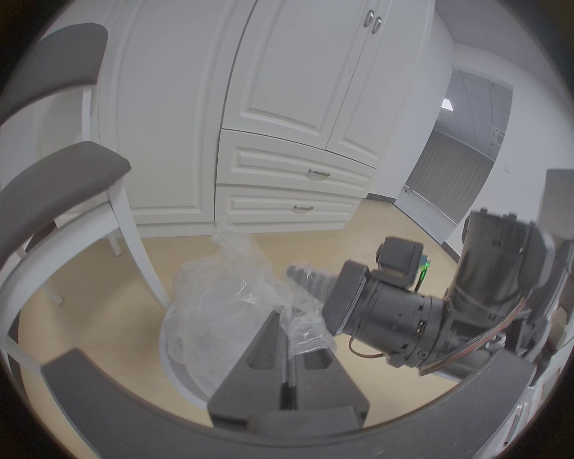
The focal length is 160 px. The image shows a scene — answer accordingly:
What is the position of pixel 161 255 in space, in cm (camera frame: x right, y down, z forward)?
(-48.8, 9.9, 49.4)

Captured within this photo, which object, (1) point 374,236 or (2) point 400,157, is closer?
(1) point 374,236

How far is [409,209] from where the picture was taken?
2210 millimetres

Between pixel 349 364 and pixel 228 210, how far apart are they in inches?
27.57

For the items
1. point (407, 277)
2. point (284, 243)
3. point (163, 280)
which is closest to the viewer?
point (407, 277)

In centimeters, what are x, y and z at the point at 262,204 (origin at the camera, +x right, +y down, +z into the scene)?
(-10.5, -10.5, 63.8)

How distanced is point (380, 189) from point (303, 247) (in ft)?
5.19

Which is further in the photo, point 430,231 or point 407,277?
point 430,231

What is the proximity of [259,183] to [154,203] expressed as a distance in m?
0.40

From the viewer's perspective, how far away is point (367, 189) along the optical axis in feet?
2.63

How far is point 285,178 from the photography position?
0.58m

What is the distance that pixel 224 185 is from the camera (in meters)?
0.52

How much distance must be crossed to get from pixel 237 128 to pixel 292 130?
185mm

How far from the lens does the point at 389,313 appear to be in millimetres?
100

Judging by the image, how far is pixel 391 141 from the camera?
0.64 metres

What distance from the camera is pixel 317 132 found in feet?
1.67

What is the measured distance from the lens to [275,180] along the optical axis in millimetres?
571

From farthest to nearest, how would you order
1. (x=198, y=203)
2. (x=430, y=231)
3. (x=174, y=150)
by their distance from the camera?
(x=430, y=231)
(x=198, y=203)
(x=174, y=150)

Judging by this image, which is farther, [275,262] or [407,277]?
[275,262]

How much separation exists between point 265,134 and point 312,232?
22.92 inches

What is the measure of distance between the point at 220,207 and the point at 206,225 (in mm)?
117

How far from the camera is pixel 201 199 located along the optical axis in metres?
0.52

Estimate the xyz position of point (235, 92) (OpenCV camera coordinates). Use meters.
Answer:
(-0.147, -0.390, 0.336)
